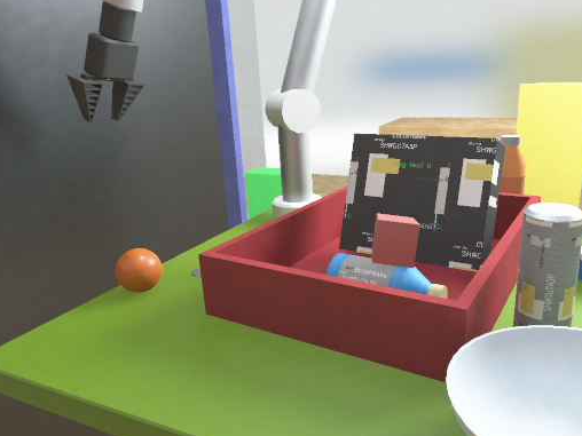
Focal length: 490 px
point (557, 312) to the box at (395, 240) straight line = 16.7 cm
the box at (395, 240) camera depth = 50.6 cm
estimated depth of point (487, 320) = 47.3 cm
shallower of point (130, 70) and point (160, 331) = point (160, 331)
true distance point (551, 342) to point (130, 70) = 65.8 cm
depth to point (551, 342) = 39.6 cm
